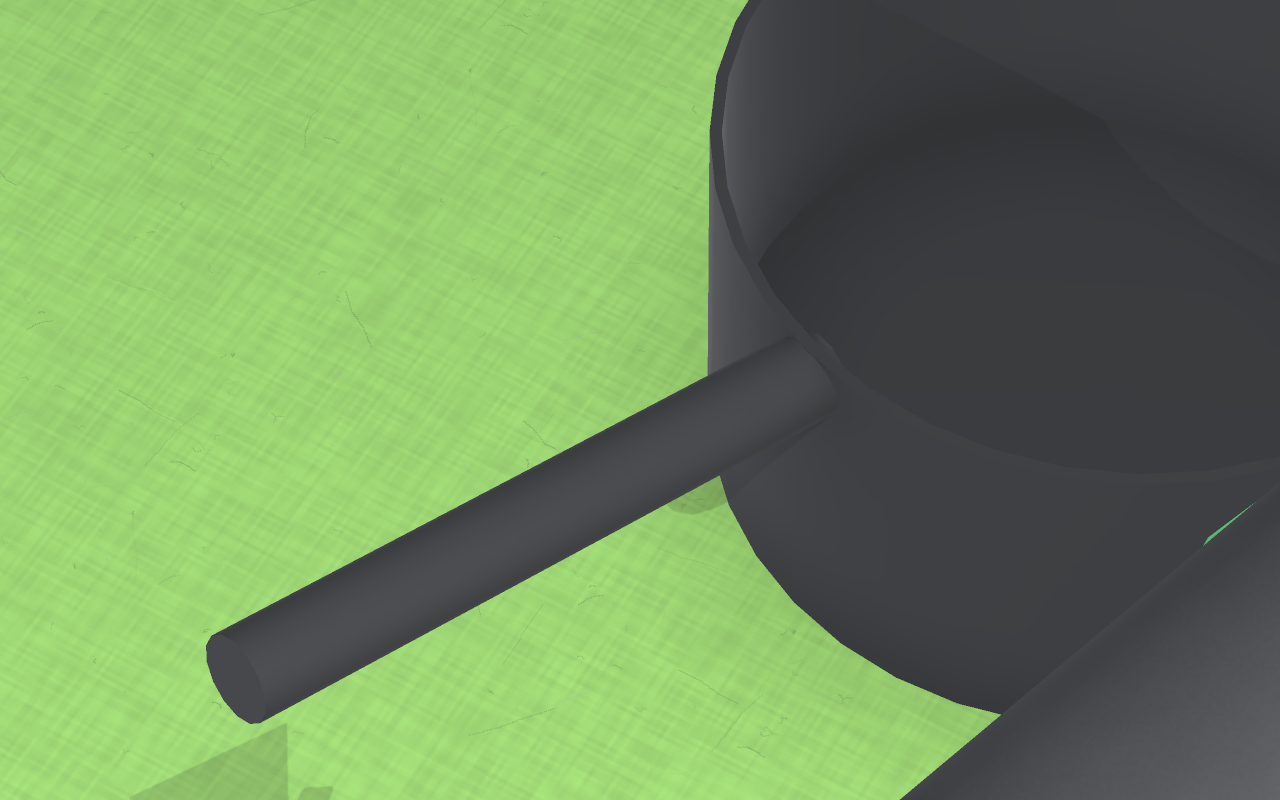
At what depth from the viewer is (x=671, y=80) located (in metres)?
1.315

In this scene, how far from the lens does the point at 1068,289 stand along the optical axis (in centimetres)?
127.3

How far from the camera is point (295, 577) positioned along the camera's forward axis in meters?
1.222

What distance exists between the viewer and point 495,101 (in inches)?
51.57

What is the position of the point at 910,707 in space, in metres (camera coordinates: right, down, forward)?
(0.068, 0.077, 1.203)

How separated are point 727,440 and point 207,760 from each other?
6.79 inches

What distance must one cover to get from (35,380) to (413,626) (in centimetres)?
22.8

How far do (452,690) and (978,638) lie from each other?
134 millimetres

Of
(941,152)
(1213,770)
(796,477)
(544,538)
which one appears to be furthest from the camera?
(941,152)

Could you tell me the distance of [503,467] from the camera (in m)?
1.242

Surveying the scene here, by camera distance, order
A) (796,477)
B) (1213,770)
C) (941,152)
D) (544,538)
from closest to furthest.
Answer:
(1213,770), (544,538), (796,477), (941,152)

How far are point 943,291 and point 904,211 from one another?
0.092 ft

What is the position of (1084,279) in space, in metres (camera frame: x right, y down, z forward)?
(0.119, -0.032, 1.275)

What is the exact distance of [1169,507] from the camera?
3.655 ft

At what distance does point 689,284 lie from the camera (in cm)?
127.6

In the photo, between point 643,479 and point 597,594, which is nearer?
point 643,479

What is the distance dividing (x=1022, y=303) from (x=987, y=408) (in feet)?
0.117

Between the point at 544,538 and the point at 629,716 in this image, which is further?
the point at 629,716

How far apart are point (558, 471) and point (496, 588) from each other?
3.2 centimetres

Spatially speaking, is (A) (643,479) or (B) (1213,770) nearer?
(B) (1213,770)

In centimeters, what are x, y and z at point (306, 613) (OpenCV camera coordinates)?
(-7.3, 4.7, 104.8)

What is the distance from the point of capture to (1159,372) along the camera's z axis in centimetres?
125.8

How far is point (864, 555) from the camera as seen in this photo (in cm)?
117.2
